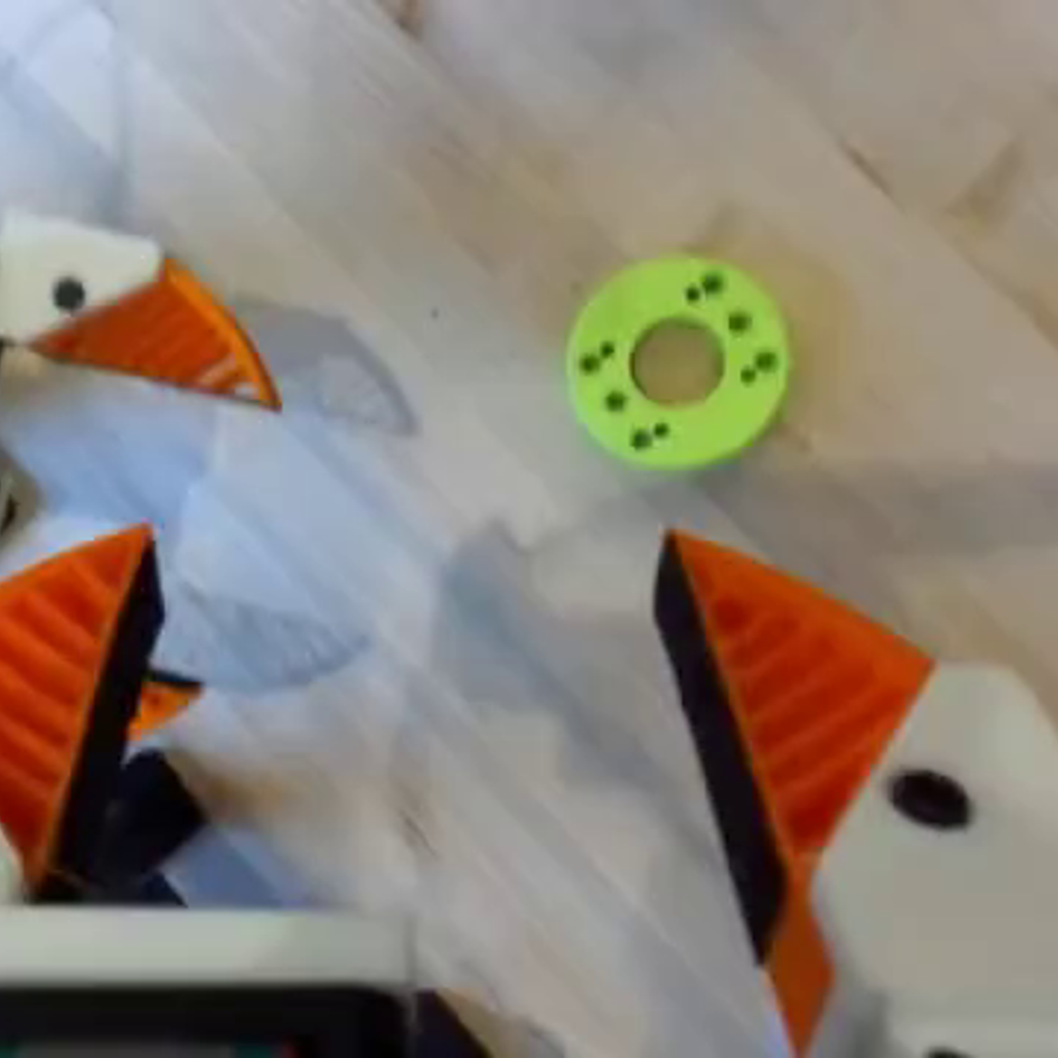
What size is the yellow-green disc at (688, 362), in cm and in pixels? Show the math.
Actual size ≈ 8.8 cm
Opposite edges: (568, 362), (792, 362)
Apparent size = 792 − 568 = 224 px
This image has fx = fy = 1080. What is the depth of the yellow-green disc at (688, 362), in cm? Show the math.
Depth = focal length × actual size / apparent size = 1080 × 8.8 / 224 = 42.4 cm
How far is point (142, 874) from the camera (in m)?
0.515
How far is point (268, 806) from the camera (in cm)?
50.9
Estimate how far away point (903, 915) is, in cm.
11.3
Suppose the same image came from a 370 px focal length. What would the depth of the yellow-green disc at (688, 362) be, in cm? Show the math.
Depth = focal length × actual size / apparent size = 370 × 8.8 / 224 = 14.5 cm
